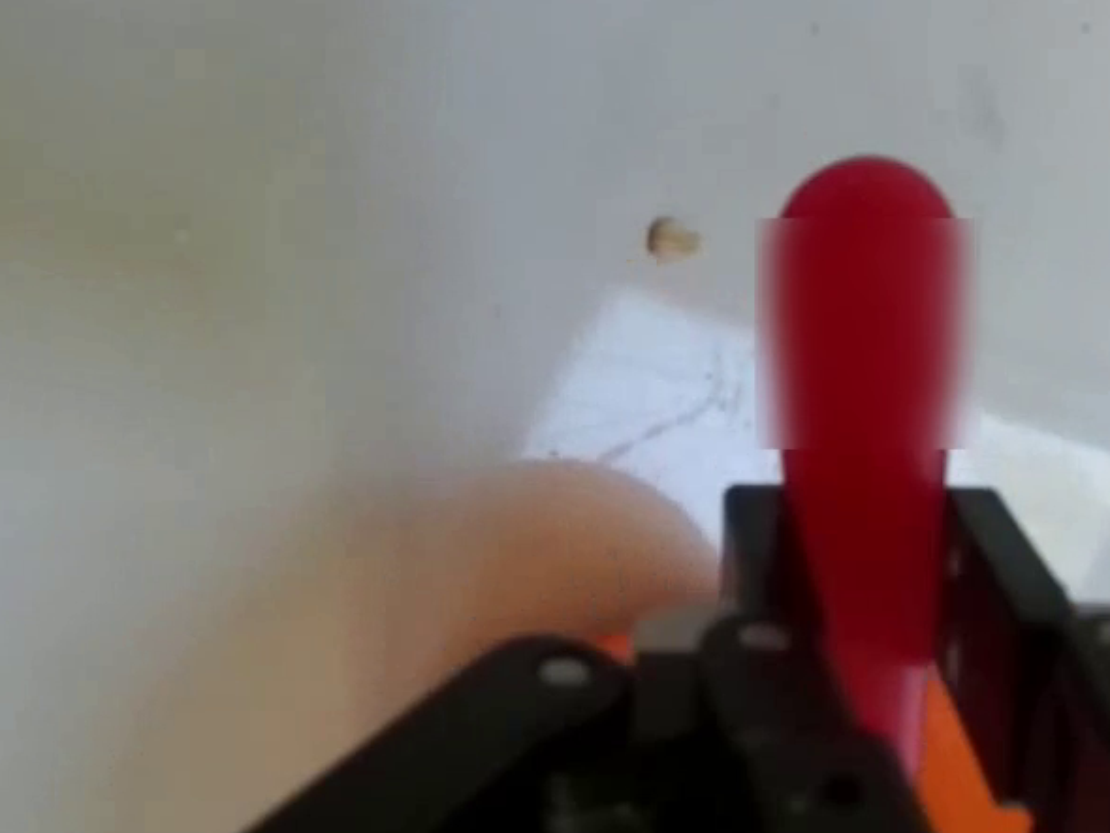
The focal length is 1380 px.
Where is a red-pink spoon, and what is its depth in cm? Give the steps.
Position in the image: (870, 350)
Edge pixels: (781, 451), (945, 451)
Apparent size = 945 - 781 = 164 px
Real size: about 1.9 cm
Depth = focal length * real size / apparent size = 1380 * 1.9 / 164 = 16.0 cm
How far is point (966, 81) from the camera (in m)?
0.243
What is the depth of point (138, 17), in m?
0.175
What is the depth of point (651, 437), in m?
0.229
